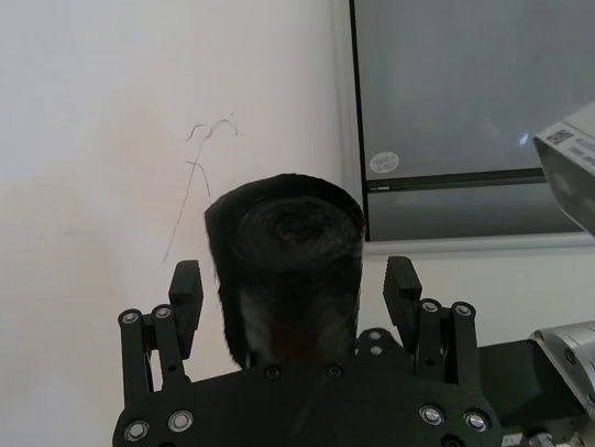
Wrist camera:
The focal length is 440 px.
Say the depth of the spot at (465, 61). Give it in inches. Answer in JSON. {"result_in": 34.0}
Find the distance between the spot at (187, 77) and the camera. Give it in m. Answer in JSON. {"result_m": 0.324}
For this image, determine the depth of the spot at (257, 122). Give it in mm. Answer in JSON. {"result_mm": 465}
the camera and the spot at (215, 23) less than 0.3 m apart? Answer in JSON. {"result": false}
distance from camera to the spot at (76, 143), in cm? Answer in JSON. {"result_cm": 22.0}
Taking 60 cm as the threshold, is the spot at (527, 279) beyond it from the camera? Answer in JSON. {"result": true}
